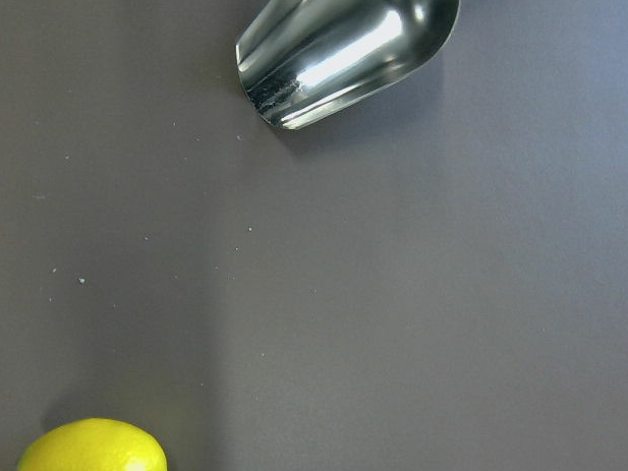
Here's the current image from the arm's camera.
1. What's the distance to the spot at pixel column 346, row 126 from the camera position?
32.2 centimetres
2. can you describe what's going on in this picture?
a shiny metal scoop lies at the top of a plain dark grey surface, partly cut off by the edge of the photo. a smooth yellow rounded object, maybe a lemon, pokes in at the bottom left. the rest of the surface is mostly empty, with a few tiny pale specks on it.
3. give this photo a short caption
metal scoop and yellow object on grey surface
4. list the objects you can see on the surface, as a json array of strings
["shiny metal scoop", "yellow rounded object"]
